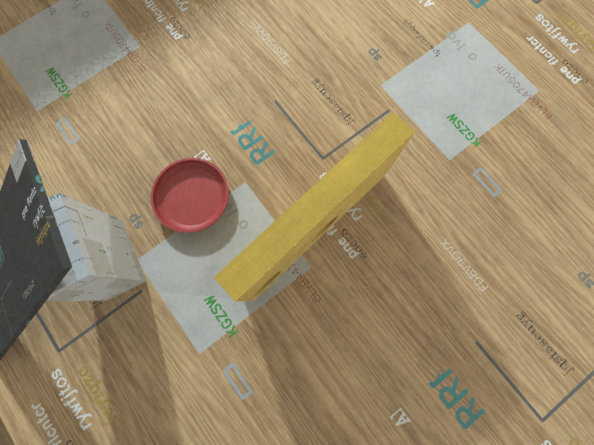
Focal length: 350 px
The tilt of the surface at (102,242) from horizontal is 90 deg.
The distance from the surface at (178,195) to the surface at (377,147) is 20.7 centimetres.
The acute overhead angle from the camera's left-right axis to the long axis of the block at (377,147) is 44 deg.
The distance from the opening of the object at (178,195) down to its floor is 0.9 centimetres.
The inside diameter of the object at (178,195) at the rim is 7.3 centimetres.
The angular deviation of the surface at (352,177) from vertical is 90 deg.
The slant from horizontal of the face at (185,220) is 1 deg.
